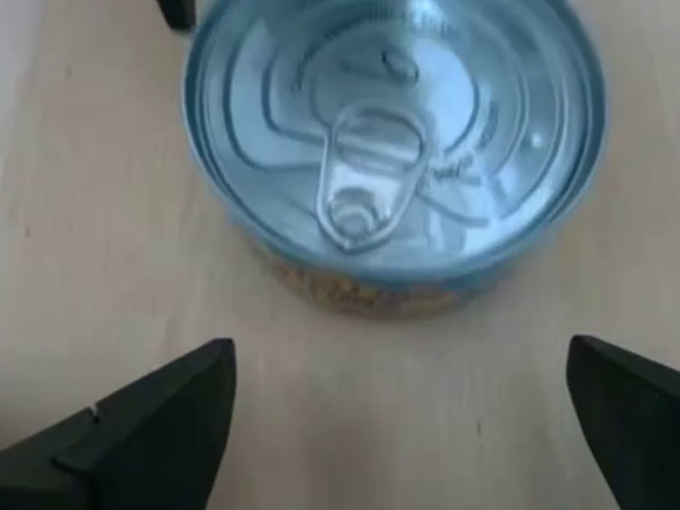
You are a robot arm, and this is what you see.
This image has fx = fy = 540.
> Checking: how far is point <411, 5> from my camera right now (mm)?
109 mm.
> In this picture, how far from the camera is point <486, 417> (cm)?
11.9 cm.
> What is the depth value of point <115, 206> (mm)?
136 mm.
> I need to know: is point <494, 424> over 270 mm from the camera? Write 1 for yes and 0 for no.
0
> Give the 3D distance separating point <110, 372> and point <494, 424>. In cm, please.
8.7 cm.
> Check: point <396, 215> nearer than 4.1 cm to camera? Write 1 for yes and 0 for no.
0
